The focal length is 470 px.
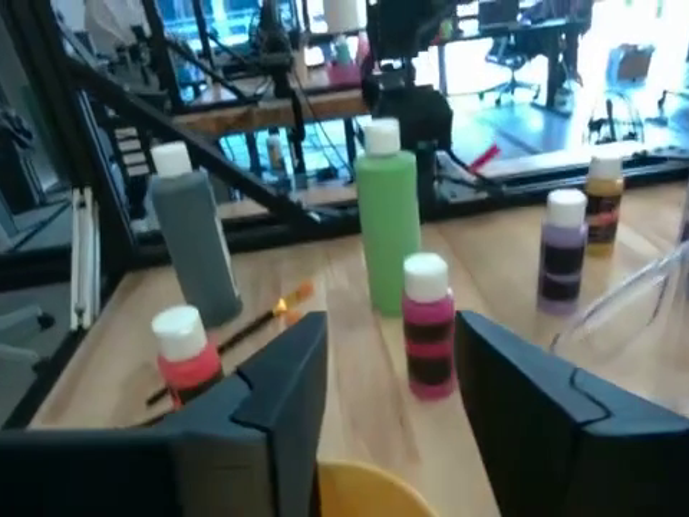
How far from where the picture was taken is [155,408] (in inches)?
13.60

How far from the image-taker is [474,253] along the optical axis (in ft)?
1.592

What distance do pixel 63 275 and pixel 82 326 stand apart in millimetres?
134

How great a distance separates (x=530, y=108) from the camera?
3.644 m

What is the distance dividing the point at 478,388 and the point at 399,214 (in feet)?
0.930

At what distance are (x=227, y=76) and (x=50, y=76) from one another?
1.326 meters

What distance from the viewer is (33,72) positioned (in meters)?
0.443

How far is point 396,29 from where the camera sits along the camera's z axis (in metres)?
0.476

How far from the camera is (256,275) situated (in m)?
0.508

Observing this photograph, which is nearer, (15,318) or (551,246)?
(551,246)

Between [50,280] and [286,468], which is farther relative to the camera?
[50,280]

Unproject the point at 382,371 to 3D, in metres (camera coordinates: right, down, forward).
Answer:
(0.029, 0.084, 0.351)

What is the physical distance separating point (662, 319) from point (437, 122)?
29.6 cm

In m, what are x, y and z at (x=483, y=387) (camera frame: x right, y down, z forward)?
(0.027, 0.025, 0.090)

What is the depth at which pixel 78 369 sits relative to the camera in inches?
15.79

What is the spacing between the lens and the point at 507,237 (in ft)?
1.662

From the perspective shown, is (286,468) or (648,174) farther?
(648,174)

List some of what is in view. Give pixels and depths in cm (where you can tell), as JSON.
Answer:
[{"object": "small orange cup", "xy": [359, 487]}, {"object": "green bottle", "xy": [388, 216], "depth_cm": 36.9}, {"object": "pink bottle", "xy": [428, 323], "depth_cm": 29.2}, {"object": "red bottle", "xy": [183, 352], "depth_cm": 26.8}, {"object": "grey bottle", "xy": [194, 239], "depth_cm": 39.0}]
